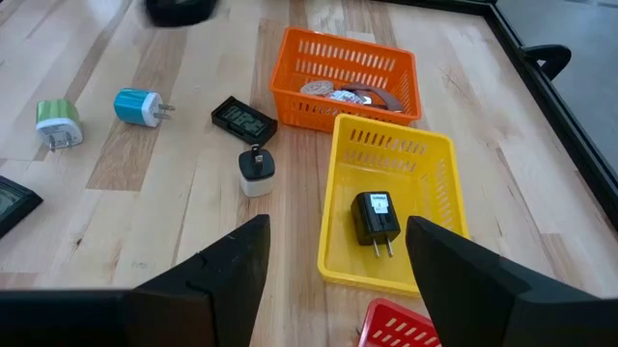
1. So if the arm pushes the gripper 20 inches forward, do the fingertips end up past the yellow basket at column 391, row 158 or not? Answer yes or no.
yes
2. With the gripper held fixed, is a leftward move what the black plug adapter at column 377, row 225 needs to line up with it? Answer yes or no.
yes
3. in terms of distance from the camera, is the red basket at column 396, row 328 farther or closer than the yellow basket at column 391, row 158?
closer
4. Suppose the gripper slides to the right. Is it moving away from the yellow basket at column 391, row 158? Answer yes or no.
no
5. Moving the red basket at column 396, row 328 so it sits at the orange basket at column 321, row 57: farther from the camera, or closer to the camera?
farther
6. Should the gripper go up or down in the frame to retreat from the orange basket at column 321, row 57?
down
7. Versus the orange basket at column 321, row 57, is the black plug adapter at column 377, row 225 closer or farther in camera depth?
closer
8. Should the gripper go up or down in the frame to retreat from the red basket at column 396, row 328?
up
